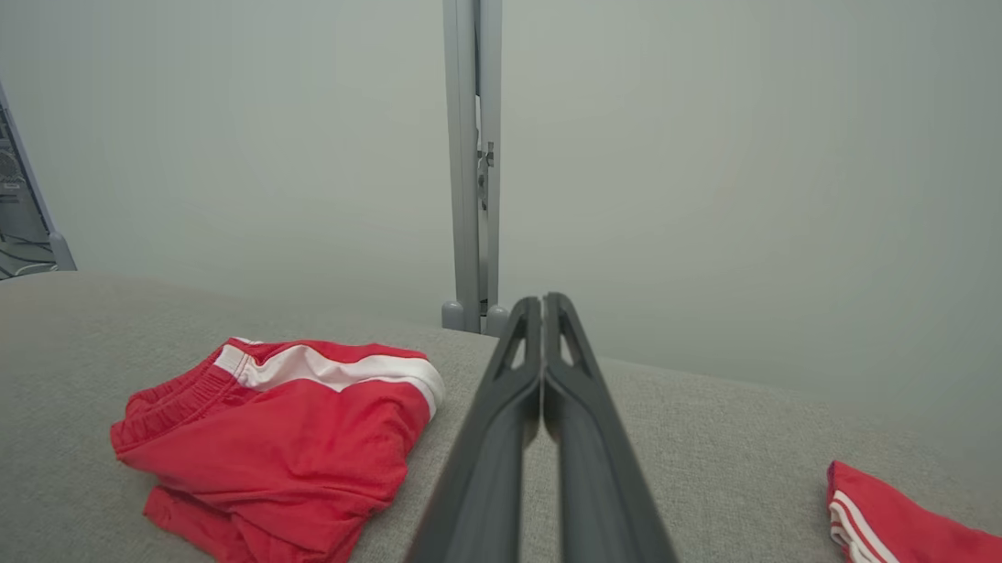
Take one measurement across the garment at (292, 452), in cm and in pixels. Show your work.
Physical span ≈ 14.6 cm
Edges: (113, 446), (406, 456)
Span in pixels = sqrt((406 - 113)^2 + (456 - 446)^2) = 293 px
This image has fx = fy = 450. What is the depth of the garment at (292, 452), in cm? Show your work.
Distance from the camera = focal length * physical span / span in pixels = 450 * 14.6 / 293 = 22.4 cm
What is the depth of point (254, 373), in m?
0.290
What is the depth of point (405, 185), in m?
0.680
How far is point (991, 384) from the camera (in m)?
0.553
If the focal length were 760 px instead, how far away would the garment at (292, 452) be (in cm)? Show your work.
Distance from the camera = focal length * physical span / span in pixels = 760 * 14.6 / 293 = 37.9 cm
